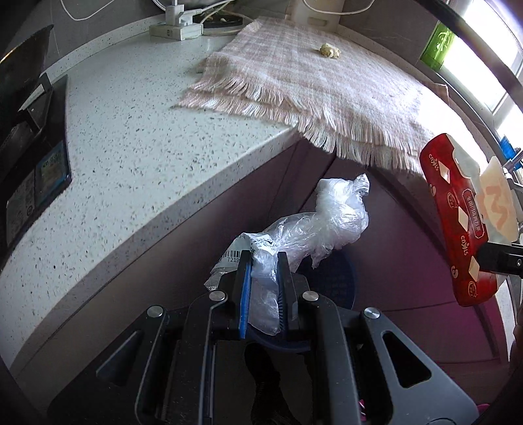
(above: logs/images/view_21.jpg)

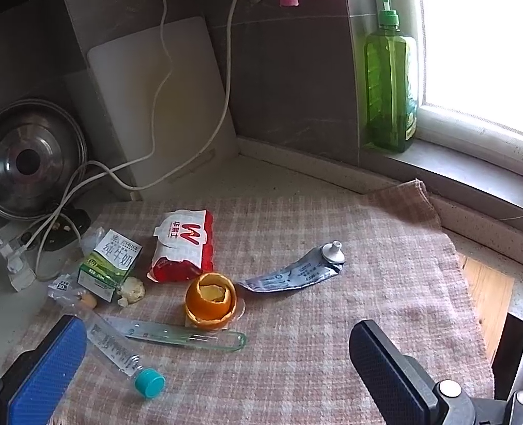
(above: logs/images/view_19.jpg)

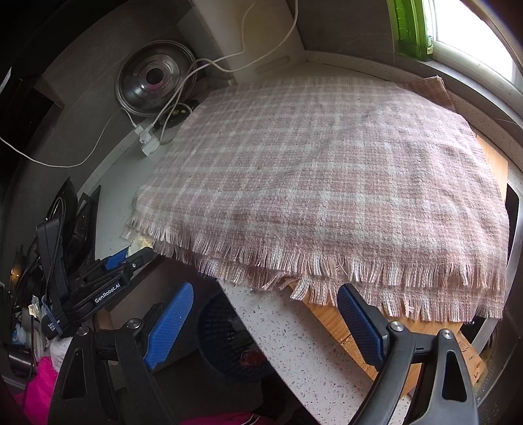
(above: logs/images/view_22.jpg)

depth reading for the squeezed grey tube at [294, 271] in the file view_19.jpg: 44.8 cm
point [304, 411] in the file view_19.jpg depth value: 27.5 cm
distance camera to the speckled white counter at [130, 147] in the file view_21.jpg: 13.8 cm
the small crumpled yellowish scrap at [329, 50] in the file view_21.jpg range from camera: 26.6 cm
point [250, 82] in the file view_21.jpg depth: 18.1 cm
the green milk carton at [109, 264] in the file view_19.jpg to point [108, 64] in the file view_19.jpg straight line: 36.6 cm
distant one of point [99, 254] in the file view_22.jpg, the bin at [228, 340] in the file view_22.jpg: the bin at [228, 340] in the file view_22.jpg
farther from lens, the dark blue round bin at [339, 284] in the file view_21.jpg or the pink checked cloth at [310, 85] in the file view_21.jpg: the dark blue round bin
